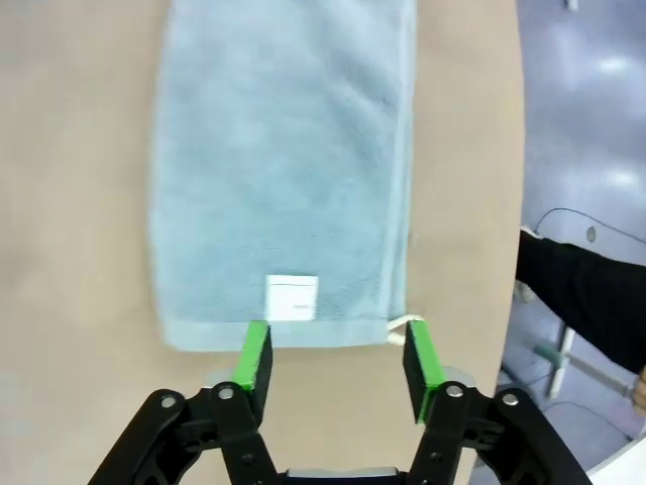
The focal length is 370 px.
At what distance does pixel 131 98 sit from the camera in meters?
0.201

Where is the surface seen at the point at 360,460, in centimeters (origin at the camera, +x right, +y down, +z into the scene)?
(3.2, 18.8, 29.3)

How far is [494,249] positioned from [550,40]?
159.0 cm

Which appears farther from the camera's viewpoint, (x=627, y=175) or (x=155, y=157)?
(x=627, y=175)

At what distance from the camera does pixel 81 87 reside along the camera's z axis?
19.1 centimetres

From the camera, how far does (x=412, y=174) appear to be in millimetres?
252

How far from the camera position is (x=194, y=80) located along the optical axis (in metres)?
0.207

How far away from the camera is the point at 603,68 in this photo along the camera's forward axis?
4.258 ft

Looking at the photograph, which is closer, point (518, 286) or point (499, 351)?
point (499, 351)

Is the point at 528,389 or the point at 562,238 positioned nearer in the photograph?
the point at 562,238

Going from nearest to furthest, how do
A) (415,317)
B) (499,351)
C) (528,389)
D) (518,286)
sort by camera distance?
(415,317) < (499,351) < (518,286) < (528,389)

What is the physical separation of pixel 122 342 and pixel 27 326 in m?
0.087

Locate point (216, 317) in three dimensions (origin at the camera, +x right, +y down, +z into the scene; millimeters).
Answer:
(-75, 45, 242)

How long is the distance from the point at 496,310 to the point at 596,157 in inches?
64.55

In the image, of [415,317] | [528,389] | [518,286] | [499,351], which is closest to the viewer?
[415,317]

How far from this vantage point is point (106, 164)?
0.678 ft

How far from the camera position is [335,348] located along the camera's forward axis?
0.266 meters

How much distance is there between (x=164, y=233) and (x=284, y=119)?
10.8 cm

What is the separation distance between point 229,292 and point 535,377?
1.759 meters

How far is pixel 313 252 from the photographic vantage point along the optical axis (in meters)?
0.246

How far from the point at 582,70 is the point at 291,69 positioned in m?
1.801

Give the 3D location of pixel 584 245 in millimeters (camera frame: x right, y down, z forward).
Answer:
(1225, -33, 1418)

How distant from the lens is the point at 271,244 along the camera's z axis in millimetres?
239
